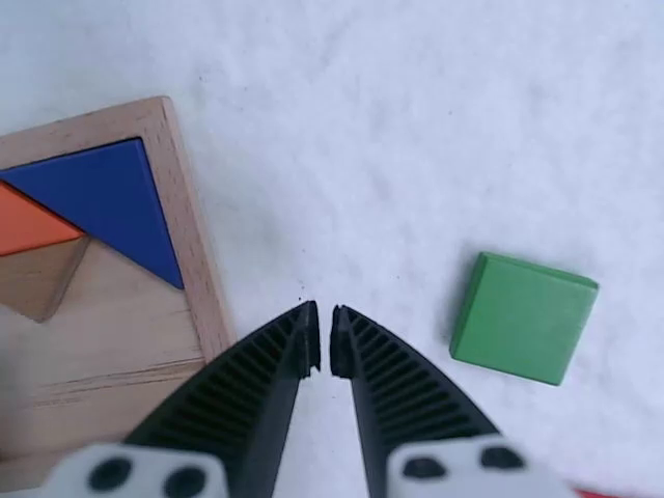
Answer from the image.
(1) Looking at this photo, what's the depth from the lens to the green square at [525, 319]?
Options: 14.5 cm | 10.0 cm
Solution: 14.5 cm
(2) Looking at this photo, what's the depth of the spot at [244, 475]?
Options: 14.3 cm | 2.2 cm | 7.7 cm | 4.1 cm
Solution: 7.7 cm
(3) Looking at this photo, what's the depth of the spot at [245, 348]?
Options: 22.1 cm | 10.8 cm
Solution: 10.8 cm
